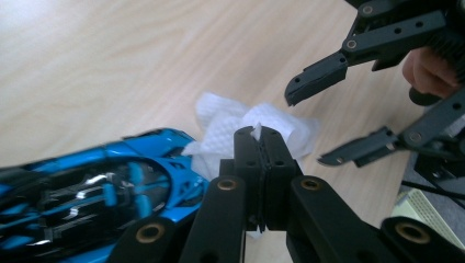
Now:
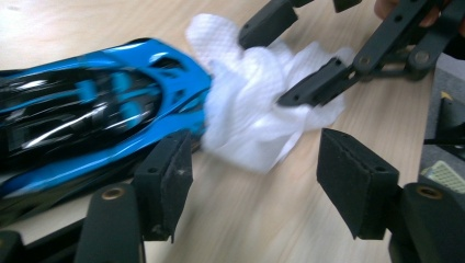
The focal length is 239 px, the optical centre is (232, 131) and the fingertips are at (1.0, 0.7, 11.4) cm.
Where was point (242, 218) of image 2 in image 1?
out of view
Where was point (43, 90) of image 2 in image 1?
[72, 185]
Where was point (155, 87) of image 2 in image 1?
[165, 179]
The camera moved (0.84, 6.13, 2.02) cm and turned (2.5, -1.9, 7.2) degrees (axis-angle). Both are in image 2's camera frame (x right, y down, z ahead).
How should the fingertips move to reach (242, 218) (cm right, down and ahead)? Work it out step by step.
Match in image 1: out of view, so can't triangulate
Depth by eye ≈ 12.3 cm
Right of the camera = (x - centre x) × depth / focal length = (242 - 232) × 12.3 / 239 = 0.5 cm
Down from the camera = (y - centre y) × depth / focal length = (218 - 131) × 12.3 / 239 = 4.5 cm
From the fingertips = (right, down, depth) - fingertips = (0.5, 4.5, 12.3) - (1.0, 0.7, 11.4) = (-0.5, 3.8, 0.9) cm
Between the fingers? no
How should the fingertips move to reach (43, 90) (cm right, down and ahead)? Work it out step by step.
Match in image 1: (72, 185)
Lens distortion: small
Corrected for the turn = (72, 185) rotated by (-2.5, 1.9, -7.2) degrees = (90, 214)
Disparity in y = 214 - 90 = 124 px
Pixels from centre = 214 - 131 = 83 px
Depth = (focal length × move down - pixels from centre × move ahead) / disparity = (239 × 6.13 - 83 × 2.02) / 124 = (1465.07 - 167.66) / 124 = 1297.41 / 124 = 10.5 cm
Right of the camera = (x - centre x) × depth / focal length = (43 - 232) × 10.5 / 239 = -8.3 cm
Down from the camera = (y - centre y) × depth / focal length = (90 - 131) × 10.5 / 239 = -1.8 cm
From the fingertips = (right, down, depth) - fingertips = (-8.3, -1.8, 10.5) - (1.0, 0.7, 11.4) = (-9.3, -2.5, -0.9) cm
Between the fingers? no
